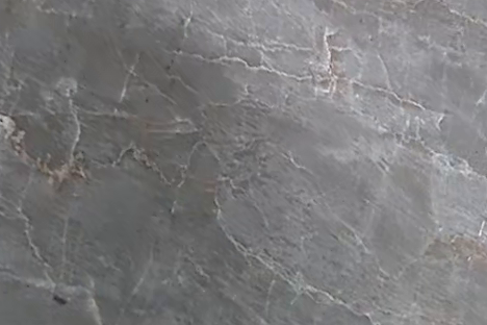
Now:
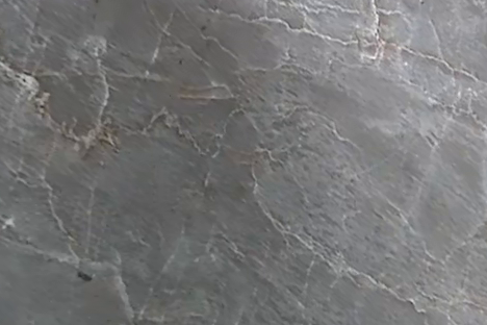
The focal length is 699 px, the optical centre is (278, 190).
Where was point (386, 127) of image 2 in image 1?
[340, 155]
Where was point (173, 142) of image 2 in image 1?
[141, 173]
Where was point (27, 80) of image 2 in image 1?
[4, 120]
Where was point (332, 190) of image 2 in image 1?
[290, 214]
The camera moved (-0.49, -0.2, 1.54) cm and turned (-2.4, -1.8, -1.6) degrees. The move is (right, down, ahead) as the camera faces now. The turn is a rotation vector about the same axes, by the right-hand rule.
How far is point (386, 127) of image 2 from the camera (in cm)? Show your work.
In image 1: (340, 155)
Lens distortion: small
Without the rotation = (340, 155) rotated by (2.4, 1.8, 1.6) degrees = (364, 127)
Parallax in x = 364 - 386 = -22 px
Pixels from centre = 364 - 278 = 86 px
Depth = (focal length * move right - pixels from centre * move ahead) / parallax = (699 * (-0.49) - 86 * 1.54) / (-22) = (-342.51 - 132.44) / (-22) = -474.95 / (-22) = 21.6 cm
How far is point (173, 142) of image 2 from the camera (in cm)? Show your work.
In image 1: (141, 173)
Lens distortion: small
Without the rotation = (141, 173) rotated by (2.4, 1.8, 1.6) degrees = (164, 140)
Parallax in x = 164 - 173 = -9 px, too small to triangulate
Depth by eye: about 18.0 cm
